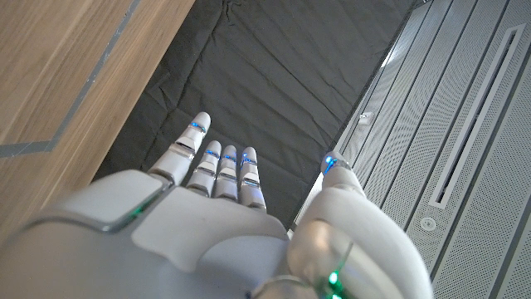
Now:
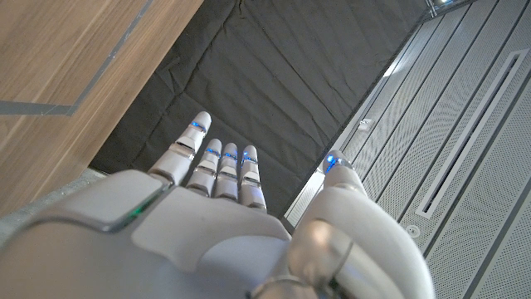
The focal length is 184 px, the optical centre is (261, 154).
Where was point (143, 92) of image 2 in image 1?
[135, 113]
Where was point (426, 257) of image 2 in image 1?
[445, 250]
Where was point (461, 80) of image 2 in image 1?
[459, 62]
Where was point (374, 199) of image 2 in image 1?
[383, 194]
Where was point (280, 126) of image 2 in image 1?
[279, 131]
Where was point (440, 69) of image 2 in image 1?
[436, 54]
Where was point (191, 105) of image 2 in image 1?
[185, 121]
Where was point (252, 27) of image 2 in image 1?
[242, 33]
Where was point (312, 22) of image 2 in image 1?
[303, 21]
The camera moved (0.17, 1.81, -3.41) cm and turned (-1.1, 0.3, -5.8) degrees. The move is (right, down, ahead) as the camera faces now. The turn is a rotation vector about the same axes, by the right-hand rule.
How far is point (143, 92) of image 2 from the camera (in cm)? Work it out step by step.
In image 1: (135, 113)
Lens distortion: small, but non-square pixels can throw off triangulation
Depth ≈ 64.4 cm
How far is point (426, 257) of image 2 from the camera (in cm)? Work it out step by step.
In image 1: (445, 250)
Lens distortion: small, but non-square pixels can throw off triangulation
Depth ≈ 104.8 cm
